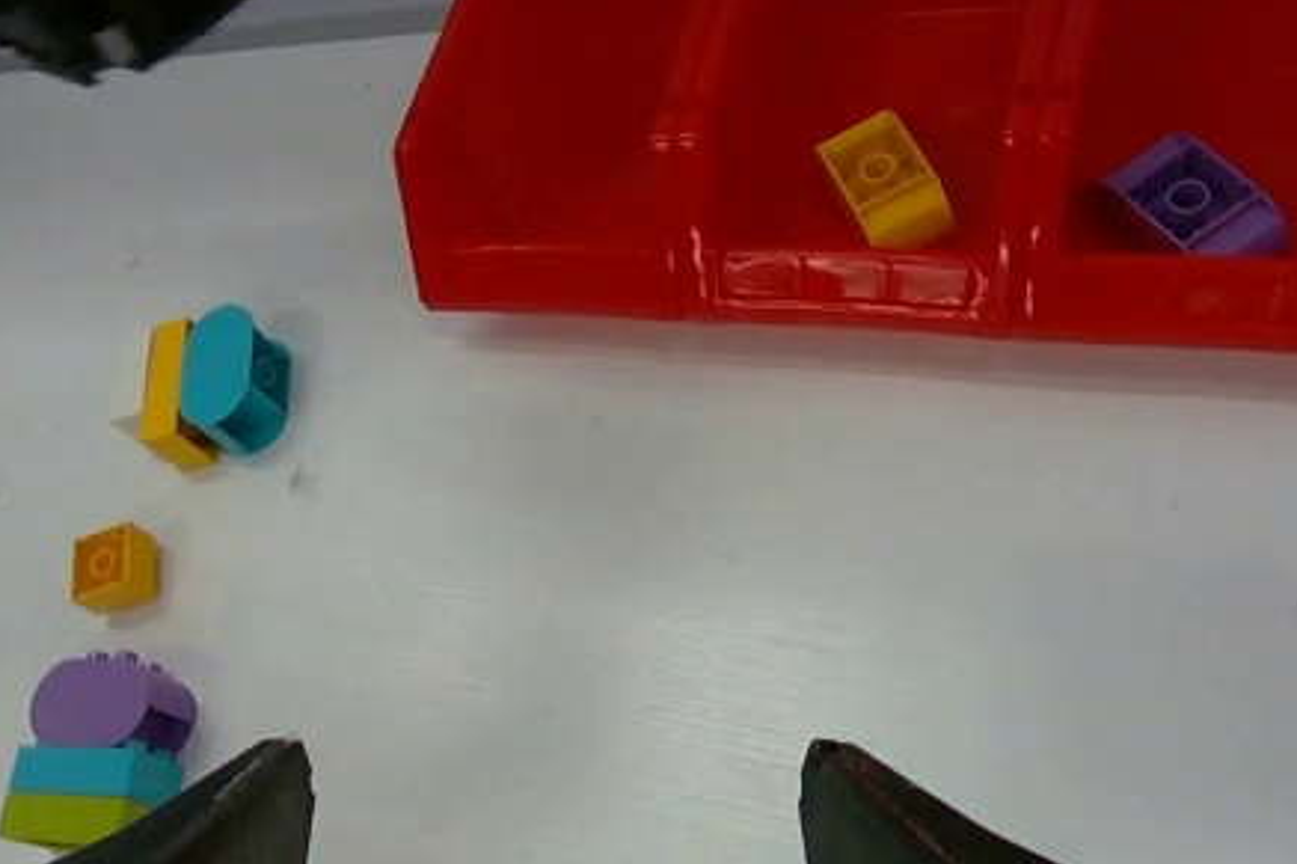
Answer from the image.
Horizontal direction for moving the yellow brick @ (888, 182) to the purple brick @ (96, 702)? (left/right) left
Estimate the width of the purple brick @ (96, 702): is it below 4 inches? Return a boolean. true
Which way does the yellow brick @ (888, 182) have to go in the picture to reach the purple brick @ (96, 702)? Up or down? down
